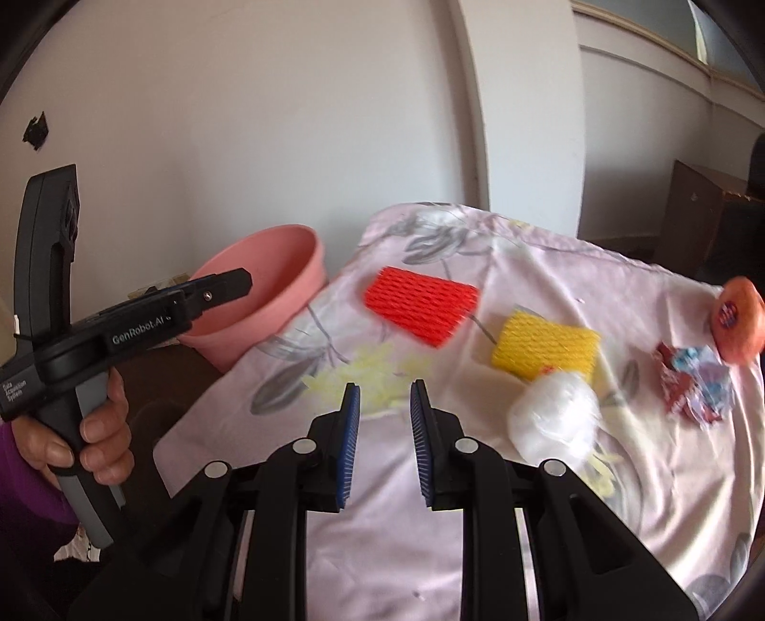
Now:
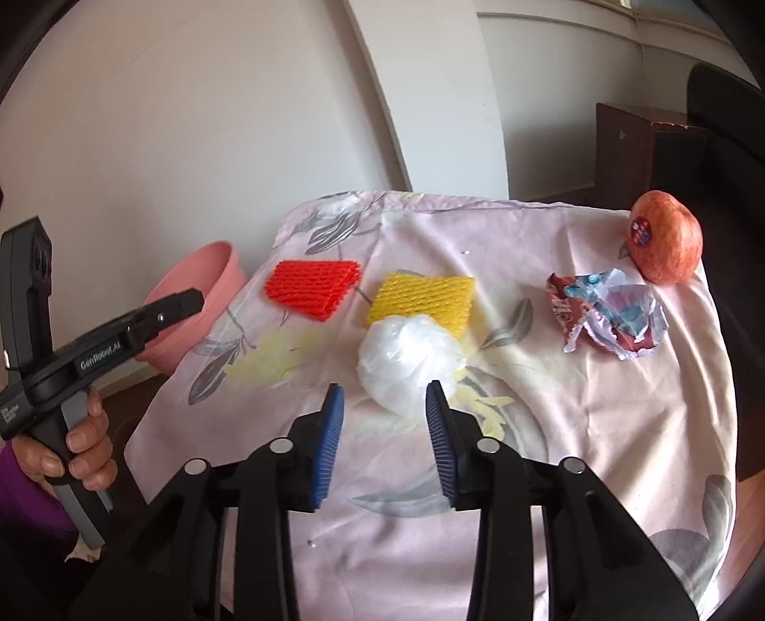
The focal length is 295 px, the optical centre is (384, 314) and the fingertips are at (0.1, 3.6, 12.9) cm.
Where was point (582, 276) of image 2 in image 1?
[683, 349]
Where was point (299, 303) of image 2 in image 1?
[409, 321]
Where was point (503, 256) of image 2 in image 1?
[613, 312]
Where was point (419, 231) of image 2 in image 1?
[535, 268]
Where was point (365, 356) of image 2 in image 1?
[534, 412]
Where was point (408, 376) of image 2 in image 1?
[569, 436]
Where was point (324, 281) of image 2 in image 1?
[440, 302]
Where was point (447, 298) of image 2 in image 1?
[577, 351]
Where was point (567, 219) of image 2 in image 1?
[667, 286]
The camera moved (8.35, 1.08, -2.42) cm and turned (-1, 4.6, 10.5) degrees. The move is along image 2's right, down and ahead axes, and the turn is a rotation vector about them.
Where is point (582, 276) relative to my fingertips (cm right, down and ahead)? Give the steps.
Same point in image 1: (683, 349)
Lens distortion: too large to triangulate
Depth ≈ 18.8 cm
Right of the camera ≈ 15.3 cm
Down from the camera ≈ -2.9 cm
Offset = (right, down, depth) - fingertips = (15.3, -2.9, 18.8) - (0.1, 3.6, 12.9) = (15.2, -6.5, 5.9) cm
Is that point where the fingertips would close? no
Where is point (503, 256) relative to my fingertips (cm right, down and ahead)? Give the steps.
Same point in image 1: (613, 312)
Lens distortion: too large to triangulate
Depth ≈ 25.7 cm
Right of the camera ≈ 11.2 cm
Down from the camera ≈ -5.4 cm
Offset = (right, down, depth) - fingertips = (11.2, -5.4, 25.7) - (0.1, 3.6, 12.9) = (11.1, -9.0, 12.8) cm
Is that point where the fingertips would close? no
